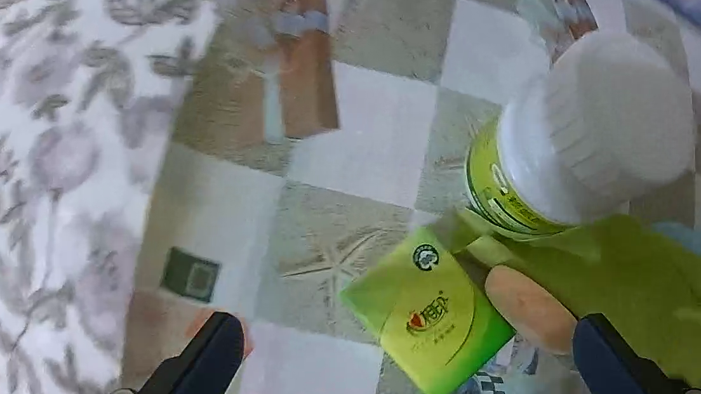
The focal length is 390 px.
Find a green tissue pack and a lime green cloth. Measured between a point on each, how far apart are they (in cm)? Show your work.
Green tissue pack: pixel (430, 317), depth ≈ 15.2 cm
Lime green cloth: pixel (670, 300), depth ≈ 16.1 cm
Offset across the image ≈ 12.4 cm
Depth offset = 16.1 − 15.2 = 0.9 cm
Straight-line distance = √(offset across the image² + depth offset²) = √(12.4² + 0.9²) = 12.4 cm
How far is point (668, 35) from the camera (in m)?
0.23
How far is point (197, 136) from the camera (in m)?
0.15
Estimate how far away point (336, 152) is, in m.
0.18
